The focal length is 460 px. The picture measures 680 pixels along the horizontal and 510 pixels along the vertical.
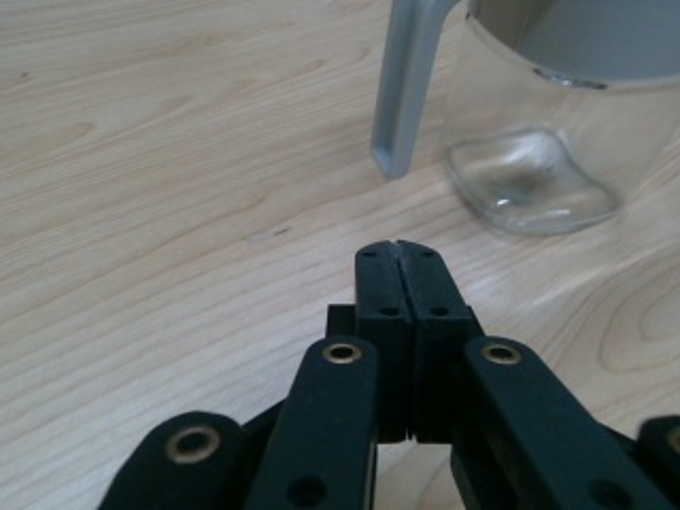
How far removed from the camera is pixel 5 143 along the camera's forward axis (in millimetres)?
218

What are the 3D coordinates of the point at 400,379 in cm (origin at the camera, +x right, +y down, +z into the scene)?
(1.1, 2.2, 8.0)

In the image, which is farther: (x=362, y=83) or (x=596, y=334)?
(x=362, y=83)

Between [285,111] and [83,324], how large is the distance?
5.64 inches

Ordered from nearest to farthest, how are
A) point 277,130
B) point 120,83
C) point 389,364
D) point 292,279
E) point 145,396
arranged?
point 389,364 < point 145,396 < point 292,279 < point 277,130 < point 120,83

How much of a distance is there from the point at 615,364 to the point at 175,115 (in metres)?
0.223

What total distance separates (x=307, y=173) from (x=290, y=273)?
0.058 metres

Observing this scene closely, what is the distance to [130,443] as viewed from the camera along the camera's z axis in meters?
0.129

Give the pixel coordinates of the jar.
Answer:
(547,160)

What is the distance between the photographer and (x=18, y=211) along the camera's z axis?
18.8 cm

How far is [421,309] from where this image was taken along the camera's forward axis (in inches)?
3.14

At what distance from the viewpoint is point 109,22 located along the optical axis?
307mm

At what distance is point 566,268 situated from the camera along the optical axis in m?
0.174

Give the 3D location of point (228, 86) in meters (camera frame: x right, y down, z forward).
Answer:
(-0.062, -0.094, 0.257)

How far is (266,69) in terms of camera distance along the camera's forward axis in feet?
0.886

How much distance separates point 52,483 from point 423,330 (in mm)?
112

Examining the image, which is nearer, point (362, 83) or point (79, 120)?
point (79, 120)

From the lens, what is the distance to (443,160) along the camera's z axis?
0.214 meters
